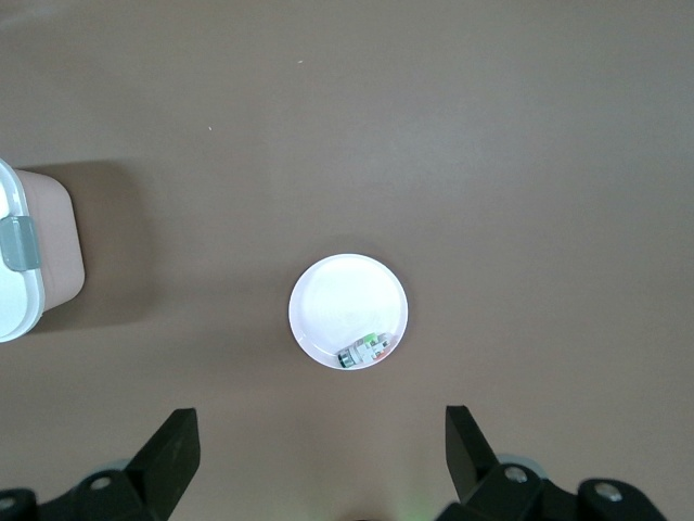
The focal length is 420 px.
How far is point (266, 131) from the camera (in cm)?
63.2
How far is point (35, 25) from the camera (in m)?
0.614
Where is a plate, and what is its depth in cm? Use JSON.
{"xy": [348, 299], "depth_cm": 66.2}
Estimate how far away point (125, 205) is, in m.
0.647
